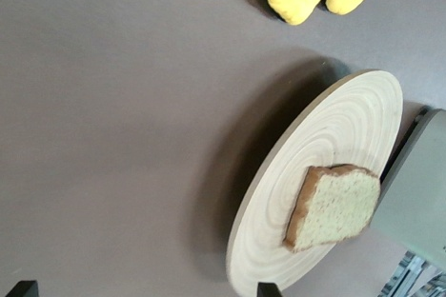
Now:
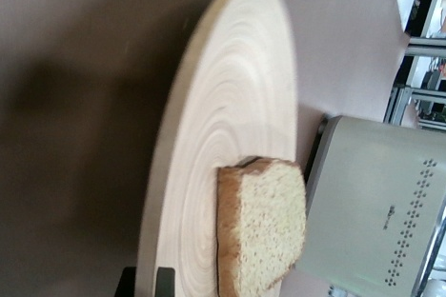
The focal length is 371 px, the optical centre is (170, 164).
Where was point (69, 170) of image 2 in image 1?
[250, 143]
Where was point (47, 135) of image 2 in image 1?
[247, 126]
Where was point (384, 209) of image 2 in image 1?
out of view
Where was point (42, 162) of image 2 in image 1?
[242, 139]
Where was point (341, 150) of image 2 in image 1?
[431, 140]
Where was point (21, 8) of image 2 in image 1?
[252, 72]
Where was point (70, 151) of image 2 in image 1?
[253, 134]
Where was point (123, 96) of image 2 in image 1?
[282, 106]
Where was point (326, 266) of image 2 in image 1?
[396, 228]
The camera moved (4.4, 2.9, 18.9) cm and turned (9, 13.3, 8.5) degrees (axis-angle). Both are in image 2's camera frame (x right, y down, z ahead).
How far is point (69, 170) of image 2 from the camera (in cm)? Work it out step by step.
Same point in image 1: (250, 143)
Lens distortion: small
With the camera's turn undone = (250, 143) rotated by (-9, -13.3, -8.5) degrees = (163, 196)
Disparity in x = 163 - 69 = 94 px
Pixels from centre = 163 - 170 = -7 px
Depth = (focal length * move right - pixels from centre * move ahead) / disparity = (371 * 4.4 - (-7) * 18.9) / 94 = (1632.4 - (-132.3)) / 94 = 1764.7 / 94 = 18.8 cm
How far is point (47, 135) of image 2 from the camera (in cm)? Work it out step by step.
Same point in image 1: (247, 126)
Lens distortion: small
With the camera's turn undone = (247, 126) rotated by (-9, -13.3, -8.5) degrees = (158, 180)
Disparity in x = 158 - 47 = 111 px
Pixels from centre = 158 - 170 = -12 px
Depth = (focal length * move right - pixels from centre * move ahead) / disparity = (371 * 4.4 - (-12) * 18.9) / 111 = (1632.4 - (-226.8)) / 111 = 1859.2 / 111 = 16.7 cm
